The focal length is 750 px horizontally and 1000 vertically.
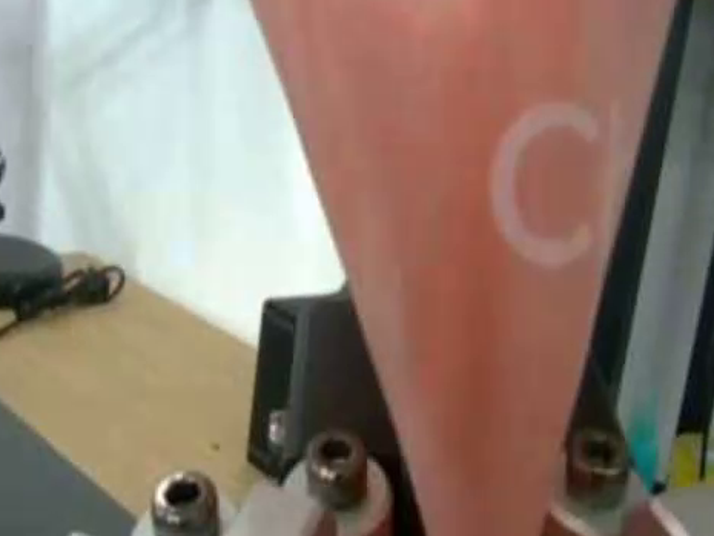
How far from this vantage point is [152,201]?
91.5 cm

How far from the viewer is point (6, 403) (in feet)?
1.858

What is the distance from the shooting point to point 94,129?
99.0 centimetres

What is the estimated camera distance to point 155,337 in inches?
29.53

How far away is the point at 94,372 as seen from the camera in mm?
651

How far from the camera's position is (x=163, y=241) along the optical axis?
0.901 meters

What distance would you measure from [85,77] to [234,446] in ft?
1.908

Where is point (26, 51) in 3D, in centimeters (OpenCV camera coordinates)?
(-47.0, -23.1, 107.5)

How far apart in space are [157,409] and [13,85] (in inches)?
25.11

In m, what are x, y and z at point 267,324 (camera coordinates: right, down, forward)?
(-0.065, 0.031, 0.544)

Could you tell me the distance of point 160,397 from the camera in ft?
2.070

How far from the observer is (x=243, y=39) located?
79.4 cm

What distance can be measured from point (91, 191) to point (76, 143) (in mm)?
61

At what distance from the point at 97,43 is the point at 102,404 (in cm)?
50.3

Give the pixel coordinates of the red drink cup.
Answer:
(459, 134)
